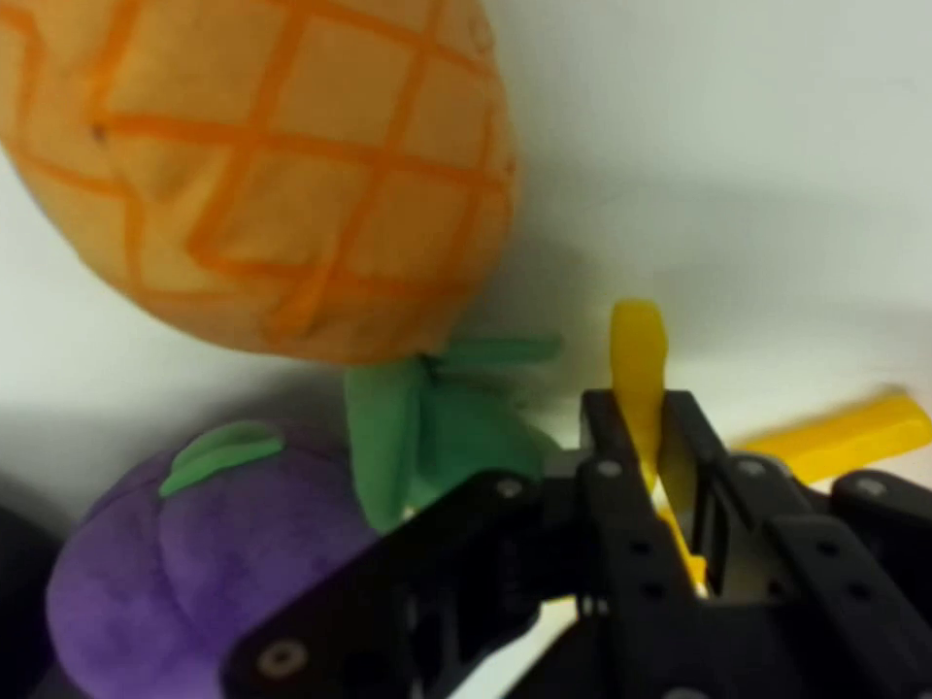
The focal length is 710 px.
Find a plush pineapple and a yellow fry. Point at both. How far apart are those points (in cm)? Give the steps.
Plush pineapple: at (264, 165), depth: about 10.1 cm
Yellow fry: at (638, 345), depth: about 16.8 cm
Offset across the image: about 7.0 cm
Depth offset = 16.8 - 10.1 = 6.7 cm
Straight-line distance = sqrt(offset across the image^2 + depth offset^2) = sqrt(7.0^2 + 6.7^2) = 9.7 cm
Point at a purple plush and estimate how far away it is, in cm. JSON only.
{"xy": [207, 563], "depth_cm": 15.5}
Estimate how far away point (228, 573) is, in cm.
15.5
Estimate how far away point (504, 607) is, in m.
0.123
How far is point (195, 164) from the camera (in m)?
0.098
